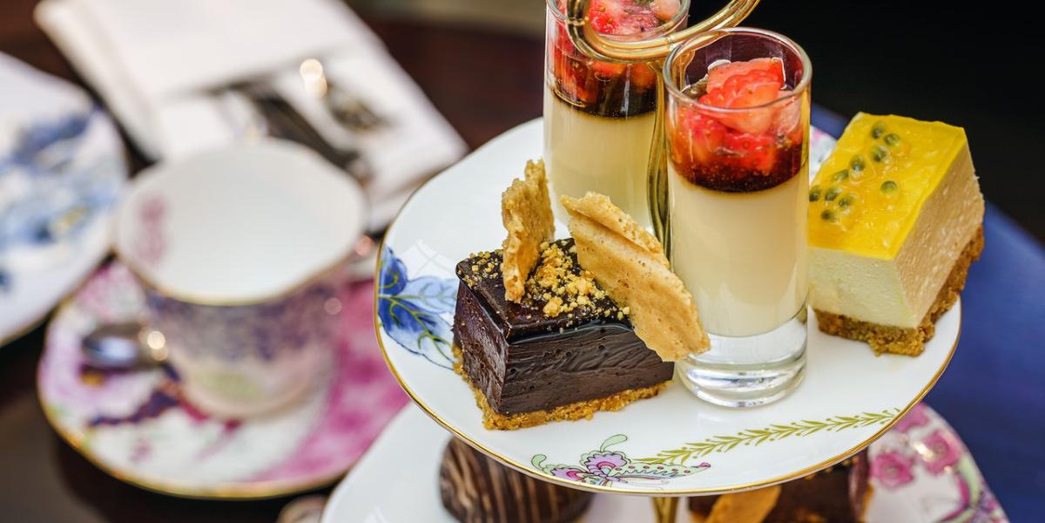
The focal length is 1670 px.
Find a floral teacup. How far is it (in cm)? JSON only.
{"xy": [242, 270], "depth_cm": 71.8}
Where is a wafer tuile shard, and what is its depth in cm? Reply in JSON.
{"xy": [637, 276], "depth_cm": 41.1}
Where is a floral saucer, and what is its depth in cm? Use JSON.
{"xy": [647, 424], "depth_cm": 43.3}
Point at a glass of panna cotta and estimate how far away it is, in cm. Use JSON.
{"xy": [742, 209], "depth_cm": 40.1}
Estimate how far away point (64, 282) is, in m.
0.711
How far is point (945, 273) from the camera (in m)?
0.453
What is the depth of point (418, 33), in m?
0.873
